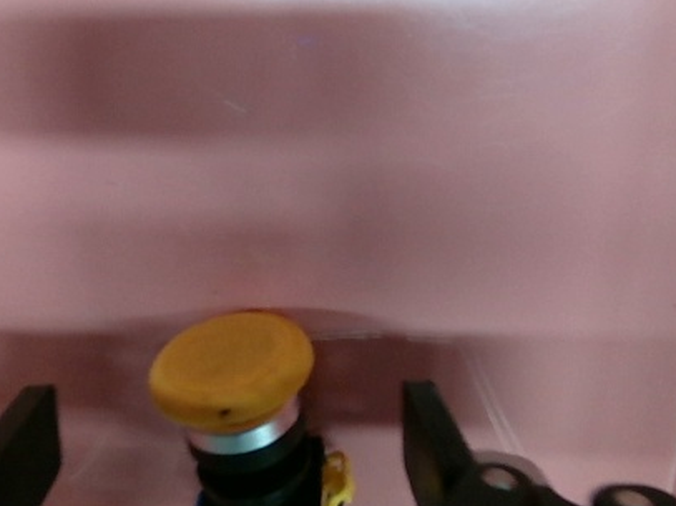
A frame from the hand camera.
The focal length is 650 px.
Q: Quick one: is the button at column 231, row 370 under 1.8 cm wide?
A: No.
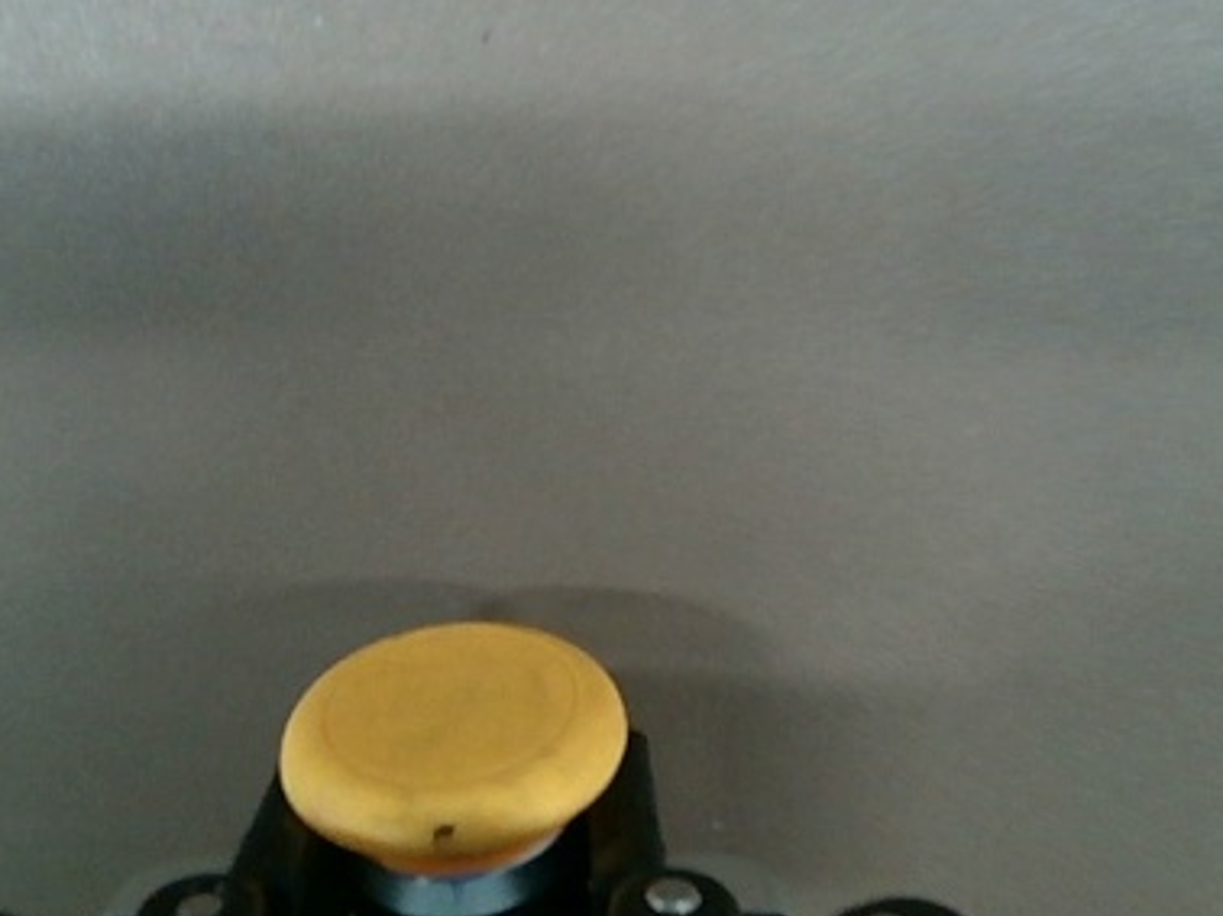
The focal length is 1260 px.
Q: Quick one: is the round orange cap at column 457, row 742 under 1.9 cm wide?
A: No.
